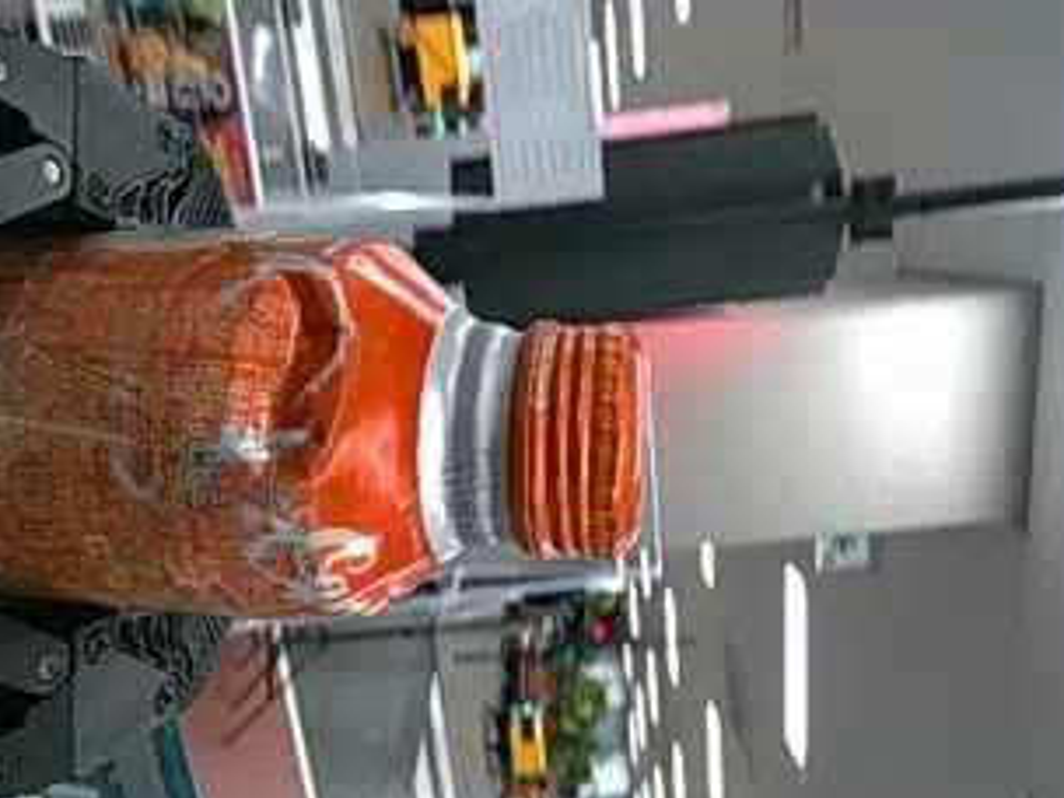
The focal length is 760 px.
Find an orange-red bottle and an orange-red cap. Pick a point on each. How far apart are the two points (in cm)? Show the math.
Orange-red bottle: at (211, 425), depth ≈ 11.5 cm
Orange-red cap: at (579, 411), depth ≈ 12.2 cm
Offset across the image ≈ 5.7 cm
Depth offset = 12.2 − 11.5 = 0.7 cm
Total distance = √(offset across the image² + depth offset²) = √(5.7² + 0.7²) = 5.7 cm
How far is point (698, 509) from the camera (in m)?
2.29
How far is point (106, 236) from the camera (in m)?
0.14
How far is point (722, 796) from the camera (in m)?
5.47
